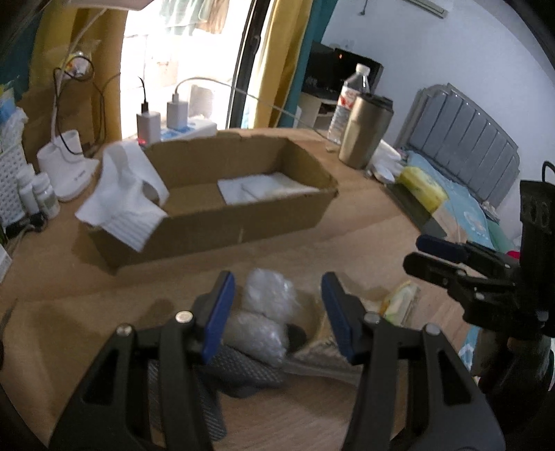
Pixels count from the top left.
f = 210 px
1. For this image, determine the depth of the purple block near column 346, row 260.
No purple block in view, so I can't say.
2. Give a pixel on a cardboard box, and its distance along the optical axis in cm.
column 222, row 215, 17.4 cm
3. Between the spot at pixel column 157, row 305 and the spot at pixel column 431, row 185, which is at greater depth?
the spot at pixel column 431, row 185
